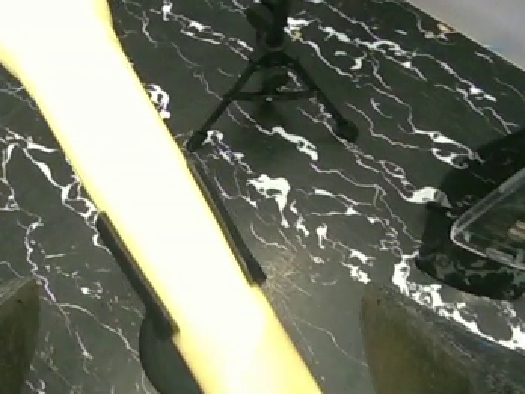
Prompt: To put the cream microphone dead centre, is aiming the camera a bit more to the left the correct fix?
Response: Yes

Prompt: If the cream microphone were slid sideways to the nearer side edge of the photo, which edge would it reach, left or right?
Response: Left

